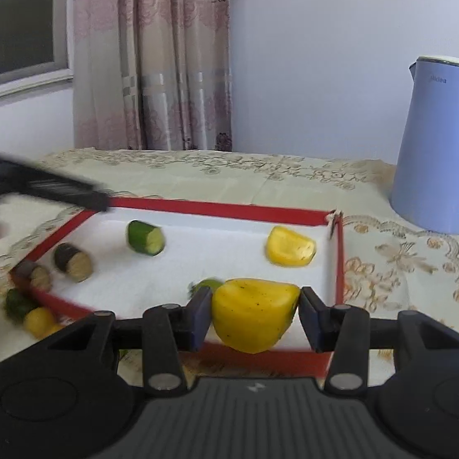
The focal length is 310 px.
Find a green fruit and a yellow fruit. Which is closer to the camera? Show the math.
Green fruit: pixel (145, 238), depth ~ 31.2 cm
Yellow fruit: pixel (251, 311), depth ~ 12.3 cm
Comparison: 12.3 < 31.2
Answer: yellow fruit
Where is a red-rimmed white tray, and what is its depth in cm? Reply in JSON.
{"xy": [210, 240], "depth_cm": 35.4}
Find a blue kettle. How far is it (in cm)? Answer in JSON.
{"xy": [443, 185], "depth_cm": 34.9}
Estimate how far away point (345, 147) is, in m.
1.173
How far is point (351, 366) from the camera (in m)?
0.062
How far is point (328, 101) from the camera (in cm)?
113.3
